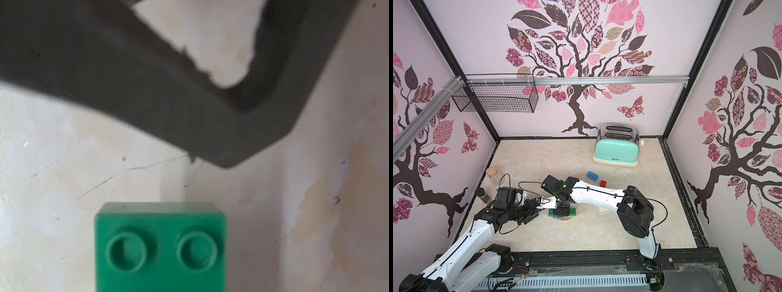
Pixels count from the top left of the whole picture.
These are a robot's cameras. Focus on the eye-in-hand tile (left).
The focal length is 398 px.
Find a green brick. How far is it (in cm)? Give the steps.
Pixel: (159, 282)
Endpoints: (96, 278), (225, 279)
Span in pixels = √((225 - 96)² + (279 - 278)²) = 129 px
Physical span ≈ 2.9 cm
Depth = focal length · physical span / span in pixels = 398 · 2.9 / 129 = 8.9 cm
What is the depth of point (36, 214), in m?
0.168
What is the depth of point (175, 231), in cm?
9.0
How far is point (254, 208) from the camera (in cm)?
17.2
